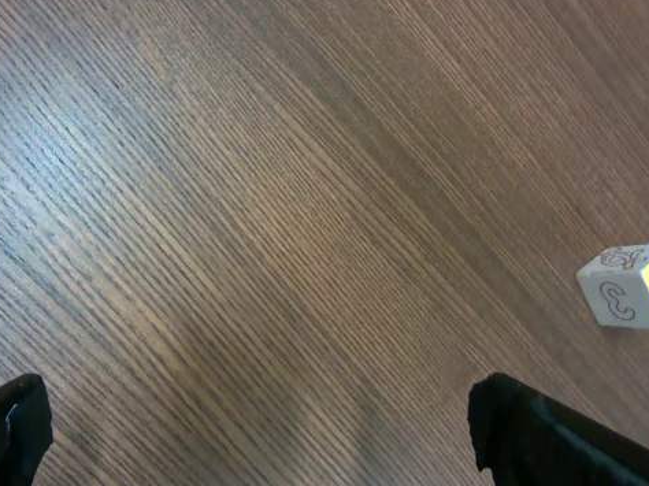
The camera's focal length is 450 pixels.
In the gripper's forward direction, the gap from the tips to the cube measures four inches.
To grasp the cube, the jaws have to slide right.
